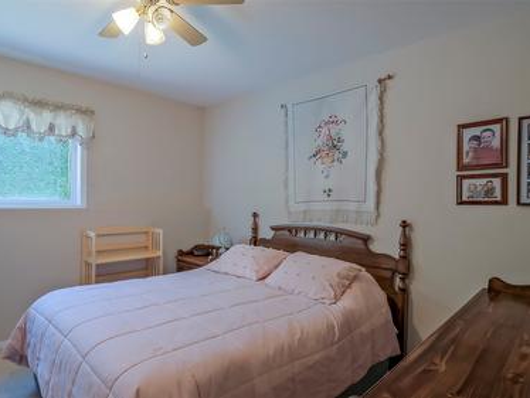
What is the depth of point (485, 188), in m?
2.062
